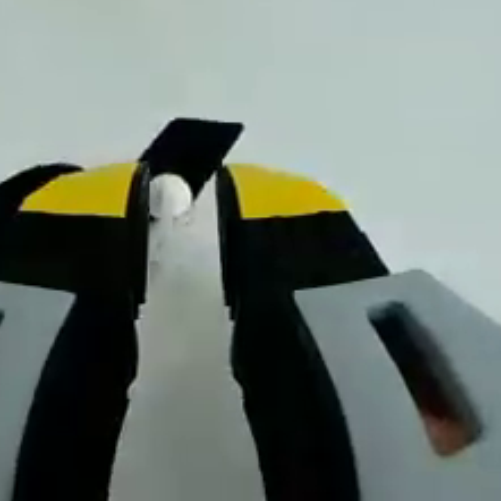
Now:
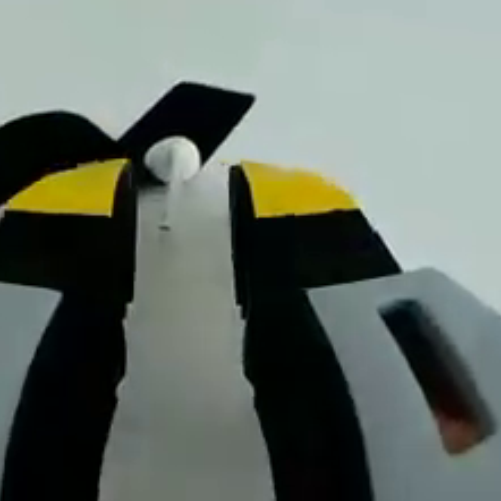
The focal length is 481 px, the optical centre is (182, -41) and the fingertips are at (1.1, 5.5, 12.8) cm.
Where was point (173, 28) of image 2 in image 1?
[169, 62]
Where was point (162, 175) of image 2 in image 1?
[153, 212]
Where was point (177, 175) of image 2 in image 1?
[168, 212]
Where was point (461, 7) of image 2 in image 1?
out of view
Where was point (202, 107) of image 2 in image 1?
[194, 142]
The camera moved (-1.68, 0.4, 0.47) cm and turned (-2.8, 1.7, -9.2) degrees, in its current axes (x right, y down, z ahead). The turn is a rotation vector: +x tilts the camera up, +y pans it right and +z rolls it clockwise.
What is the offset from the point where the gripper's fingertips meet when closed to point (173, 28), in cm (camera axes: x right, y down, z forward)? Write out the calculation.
Same point in image 1: (169, 62)
Lens distortion: small
Without the rotation = (169, 62) rotated by (2.8, -1.7, 9.2) degrees = (141, 33)
Parallax in x = 141 − 173 = -32 px
Pixels from centre = 141 − 182 = -41 px
Depth = (focal length × move right − pixels from centre × move ahead) / parallax = (481 × (-1.68) − (-41) × 0.47) / (-32) = (-808.08 − (-19.27)) / (-32) = -788.81 / (-32) = 24.7 cm
Right of the camera = (x − centre x) × depth / focal length = (173 − 182) × 24.7 / 481 = -0.5 cm
Down from the camera = (y − centre y) × depth / focal length = (28 − (-41)) × 24.7 / 481 = 3.5 cm
Offset = (right, down, depth) − fingertips = (-0.5, 3.5, 24.7) − (1.1, 5.5, 12.8) = (-1.6, -2.0, 11.9) cm
Is that point where the fingertips would close? no
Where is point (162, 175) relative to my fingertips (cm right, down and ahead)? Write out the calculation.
Same point in image 1: (153, 212)
Lens distortion: noticeable, but triangulation still works here
Without the rotation = (153, 212) rotated by (2.8, -1.7, 9.2) degrees = (102, 175)
Parallax in x = 102 − 162 = -60 px
Pixels from centre = 102 − 182 = -80 px
Depth = (focal length × move right − pixels from centre × move ahead) / parallax = (481 × (-1.68) − (-80) × 0.47) / (-60) = (-808.08 − (-37.6)) / (-60) = -770.48 / (-60) = 12.8 cm
Right of the camera ≈ -0.6 cm
Down from the camera ≈ 6.2 cm
Offset = (right, down, depth) − fingertips = (-0.6, 6.2, 12.8) − (1.1, 5.5, 12.8) = (-1.7, 0.7, 0.0) cm
Is that point where the fingertips would close? yes
